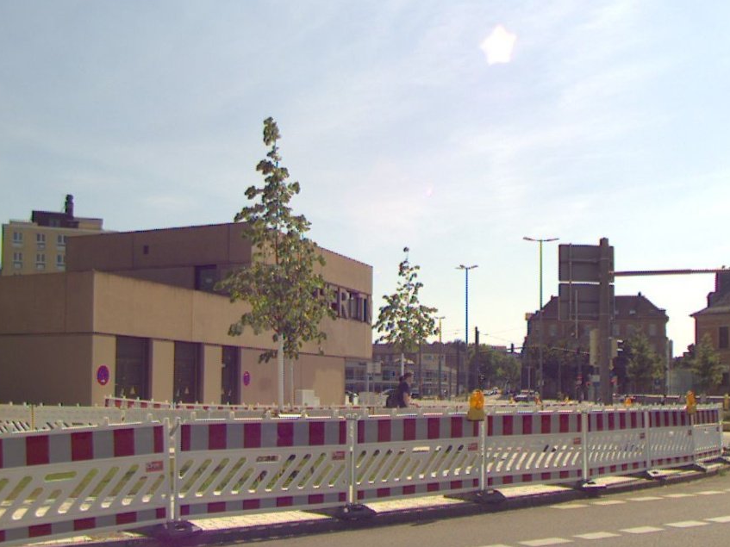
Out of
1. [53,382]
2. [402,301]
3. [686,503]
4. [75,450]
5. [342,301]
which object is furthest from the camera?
[342,301]

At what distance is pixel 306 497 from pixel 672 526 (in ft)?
12.5

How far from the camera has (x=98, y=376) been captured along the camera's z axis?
23923 mm

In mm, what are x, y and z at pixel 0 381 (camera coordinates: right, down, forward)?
(-10850, 3070, 24522)

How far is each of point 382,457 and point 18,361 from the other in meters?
12.6

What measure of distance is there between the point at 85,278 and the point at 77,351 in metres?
2.01

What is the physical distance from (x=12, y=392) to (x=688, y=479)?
1906 cm

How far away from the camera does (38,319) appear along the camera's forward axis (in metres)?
24.3

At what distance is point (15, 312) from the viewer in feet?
80.8

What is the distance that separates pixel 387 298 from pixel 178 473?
12.9m

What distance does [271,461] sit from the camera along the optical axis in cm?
1365

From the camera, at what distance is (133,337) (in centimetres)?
2611

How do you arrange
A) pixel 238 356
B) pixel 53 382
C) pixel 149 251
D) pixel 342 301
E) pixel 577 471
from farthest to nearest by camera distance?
pixel 342 301 → pixel 149 251 → pixel 238 356 → pixel 53 382 → pixel 577 471

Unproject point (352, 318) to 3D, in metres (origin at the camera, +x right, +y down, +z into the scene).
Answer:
(-0.65, 2.18, 42.04)

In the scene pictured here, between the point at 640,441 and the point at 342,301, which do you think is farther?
the point at 342,301

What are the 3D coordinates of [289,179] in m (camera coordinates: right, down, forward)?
(-1.34, -1.55, 14.92)

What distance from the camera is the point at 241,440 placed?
8.53 metres

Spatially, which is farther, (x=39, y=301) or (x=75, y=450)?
(x=39, y=301)

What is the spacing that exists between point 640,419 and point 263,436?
748 cm

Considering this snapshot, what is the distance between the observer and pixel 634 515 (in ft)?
31.0

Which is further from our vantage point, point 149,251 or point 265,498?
point 149,251

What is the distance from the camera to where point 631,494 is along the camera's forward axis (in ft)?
37.0

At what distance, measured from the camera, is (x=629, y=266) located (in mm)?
28044
